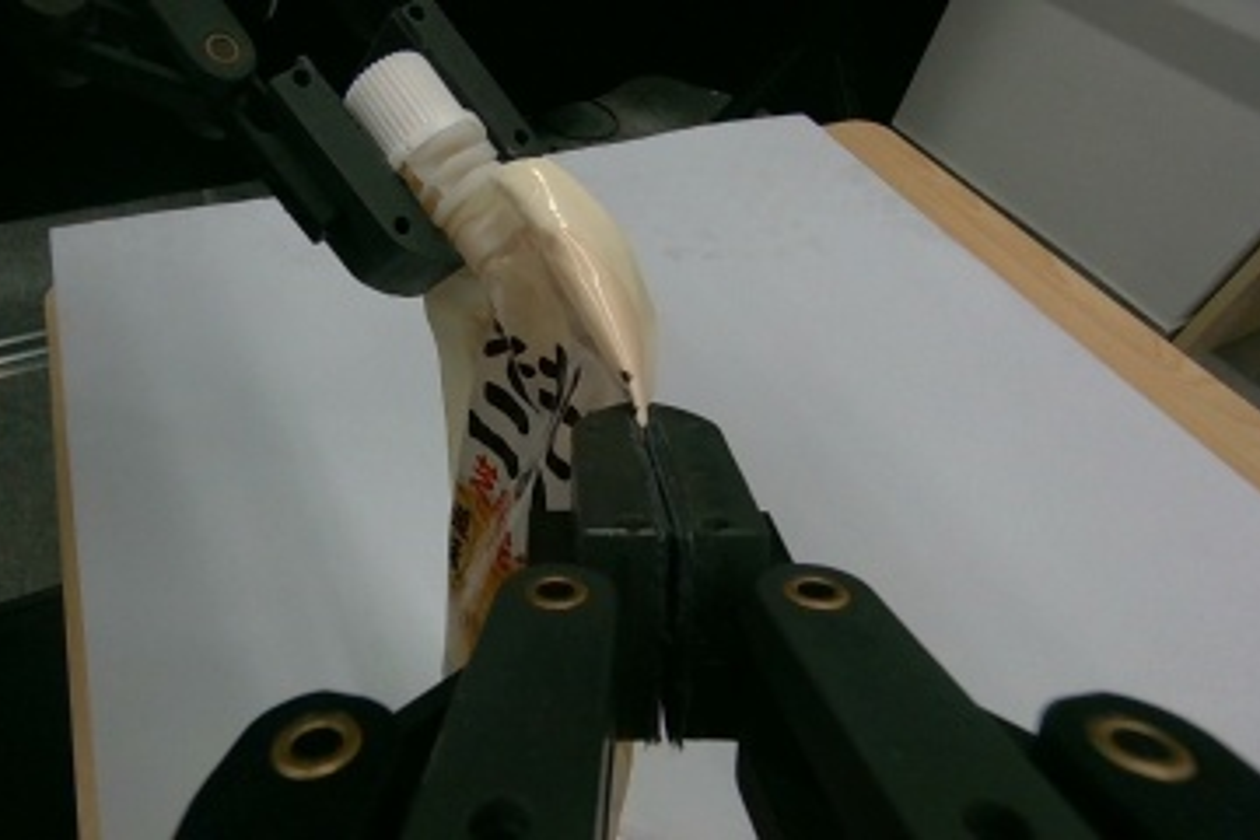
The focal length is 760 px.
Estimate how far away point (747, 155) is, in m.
0.52
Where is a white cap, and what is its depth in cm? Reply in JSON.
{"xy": [400, 103], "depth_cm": 12.6}
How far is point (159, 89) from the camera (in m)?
0.12
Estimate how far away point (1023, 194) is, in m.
1.45
